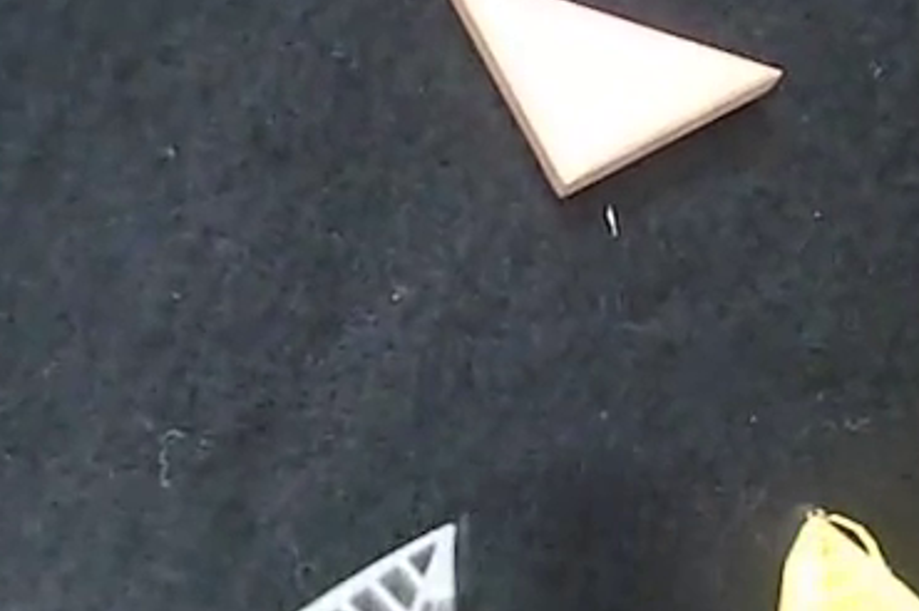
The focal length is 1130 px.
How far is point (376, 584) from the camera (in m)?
0.120
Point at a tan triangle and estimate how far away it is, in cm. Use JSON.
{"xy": [604, 70], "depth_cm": 15.7}
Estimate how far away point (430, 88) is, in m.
0.164
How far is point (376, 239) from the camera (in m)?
0.161
